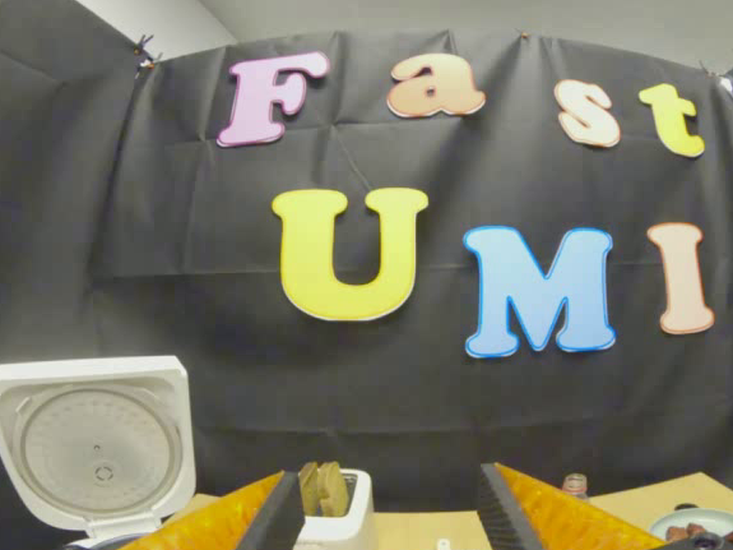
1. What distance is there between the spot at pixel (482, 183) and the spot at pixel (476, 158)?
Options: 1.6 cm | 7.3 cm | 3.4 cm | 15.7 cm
7.3 cm
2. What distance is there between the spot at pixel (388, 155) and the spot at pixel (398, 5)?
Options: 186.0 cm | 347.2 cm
186.0 cm
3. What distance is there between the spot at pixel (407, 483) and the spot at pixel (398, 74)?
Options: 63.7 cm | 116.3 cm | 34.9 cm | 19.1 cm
116.3 cm
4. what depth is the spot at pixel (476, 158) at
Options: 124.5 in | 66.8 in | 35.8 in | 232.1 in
35.8 in
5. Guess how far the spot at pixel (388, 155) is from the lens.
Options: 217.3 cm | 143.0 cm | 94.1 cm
94.1 cm
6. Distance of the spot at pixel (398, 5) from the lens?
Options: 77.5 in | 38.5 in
77.5 in
